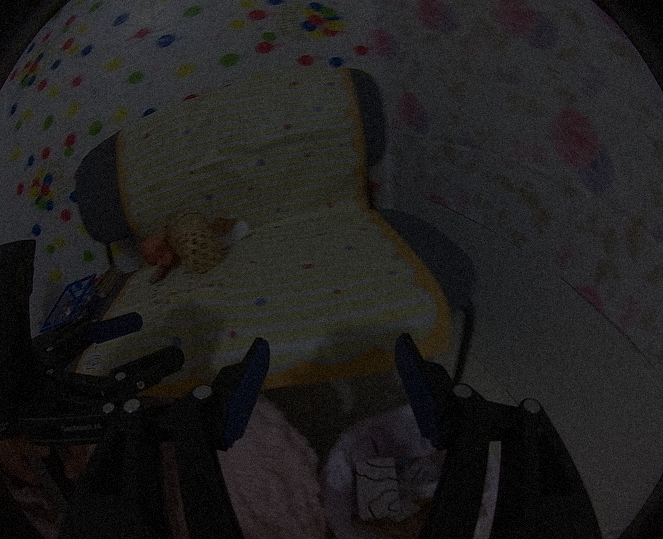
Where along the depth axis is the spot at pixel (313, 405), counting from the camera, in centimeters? 66.2 cm
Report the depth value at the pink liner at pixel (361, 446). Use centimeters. 34.7 cm
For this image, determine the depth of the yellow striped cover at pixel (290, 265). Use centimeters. 39.0 cm
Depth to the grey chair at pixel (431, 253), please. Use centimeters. 36.0 cm
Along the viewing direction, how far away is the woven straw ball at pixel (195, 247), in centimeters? 36.0 cm
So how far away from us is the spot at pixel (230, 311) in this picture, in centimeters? 30.6 cm
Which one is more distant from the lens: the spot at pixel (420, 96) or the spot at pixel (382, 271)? the spot at pixel (420, 96)
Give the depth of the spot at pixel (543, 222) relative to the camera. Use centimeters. 37.0 cm
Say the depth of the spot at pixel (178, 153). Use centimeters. 42.2 cm
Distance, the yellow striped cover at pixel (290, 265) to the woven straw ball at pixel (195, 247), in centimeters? 15.7 cm
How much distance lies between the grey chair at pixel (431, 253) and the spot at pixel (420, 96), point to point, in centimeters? 51.1 cm
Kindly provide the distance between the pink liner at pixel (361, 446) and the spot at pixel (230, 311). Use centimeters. 29.0 cm
